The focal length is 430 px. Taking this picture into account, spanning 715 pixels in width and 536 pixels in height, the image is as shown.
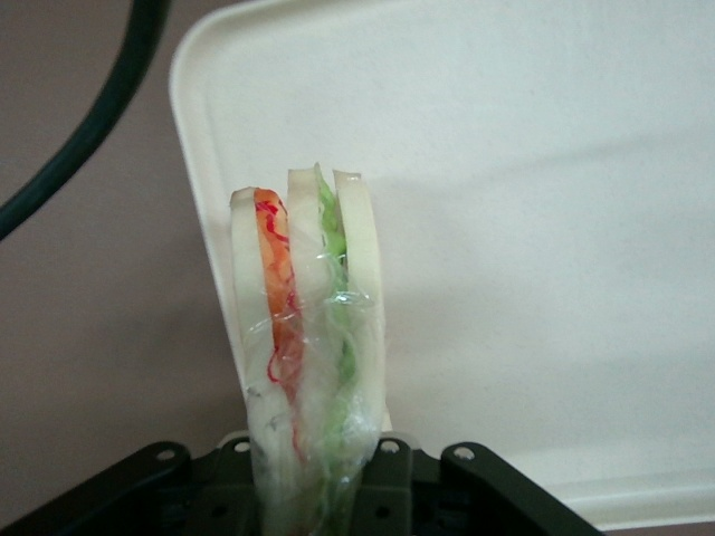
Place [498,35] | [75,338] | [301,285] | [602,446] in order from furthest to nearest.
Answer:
[75,338] → [602,446] → [498,35] → [301,285]

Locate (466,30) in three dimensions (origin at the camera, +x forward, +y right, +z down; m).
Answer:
(0.188, 0.046, -0.106)

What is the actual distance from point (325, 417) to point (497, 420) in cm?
13.9

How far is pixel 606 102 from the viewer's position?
0.187 metres

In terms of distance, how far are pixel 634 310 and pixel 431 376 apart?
0.098m

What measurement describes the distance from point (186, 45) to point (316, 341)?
168 millimetres

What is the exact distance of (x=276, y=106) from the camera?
20.1 cm

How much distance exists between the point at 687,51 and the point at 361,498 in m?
0.216

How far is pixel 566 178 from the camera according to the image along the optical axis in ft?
0.632

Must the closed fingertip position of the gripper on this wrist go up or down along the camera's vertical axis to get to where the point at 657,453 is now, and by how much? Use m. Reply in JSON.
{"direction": "down", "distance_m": 0.034}

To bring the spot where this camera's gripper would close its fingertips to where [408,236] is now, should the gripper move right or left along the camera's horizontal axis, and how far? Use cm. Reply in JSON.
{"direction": "right", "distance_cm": 3.5}

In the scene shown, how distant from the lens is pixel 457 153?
19.6 centimetres

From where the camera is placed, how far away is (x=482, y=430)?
21.3cm

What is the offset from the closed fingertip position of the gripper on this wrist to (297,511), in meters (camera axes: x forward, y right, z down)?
(-0.067, -0.002, 0.001)

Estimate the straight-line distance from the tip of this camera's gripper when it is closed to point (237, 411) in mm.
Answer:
89

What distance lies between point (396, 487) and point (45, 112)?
0.800 feet

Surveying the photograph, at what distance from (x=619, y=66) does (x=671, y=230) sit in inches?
2.96

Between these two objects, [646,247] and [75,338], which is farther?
[75,338]

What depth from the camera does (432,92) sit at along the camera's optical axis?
0.633 ft

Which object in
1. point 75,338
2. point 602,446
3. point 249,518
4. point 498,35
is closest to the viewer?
point 249,518

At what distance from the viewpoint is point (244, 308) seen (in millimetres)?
107

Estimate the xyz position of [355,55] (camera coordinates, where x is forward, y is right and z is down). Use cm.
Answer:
(19.4, -0.2, -9.8)

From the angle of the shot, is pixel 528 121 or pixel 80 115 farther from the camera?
pixel 80 115

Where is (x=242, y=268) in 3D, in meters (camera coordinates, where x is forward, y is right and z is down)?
(0.111, -0.030, -0.001)

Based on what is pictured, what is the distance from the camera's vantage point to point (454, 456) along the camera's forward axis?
0.339 feet

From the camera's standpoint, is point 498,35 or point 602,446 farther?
point 602,446

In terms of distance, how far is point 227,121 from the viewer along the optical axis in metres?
0.204
